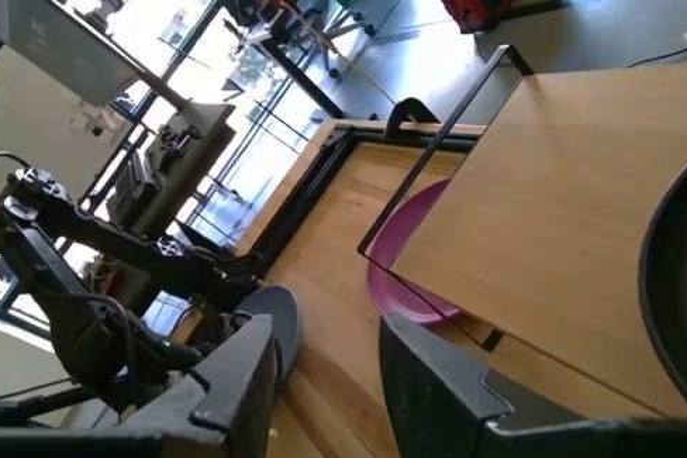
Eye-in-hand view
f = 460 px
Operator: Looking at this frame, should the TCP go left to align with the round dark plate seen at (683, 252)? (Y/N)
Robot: N.
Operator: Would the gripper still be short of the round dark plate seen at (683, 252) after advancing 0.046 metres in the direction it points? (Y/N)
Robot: Y.
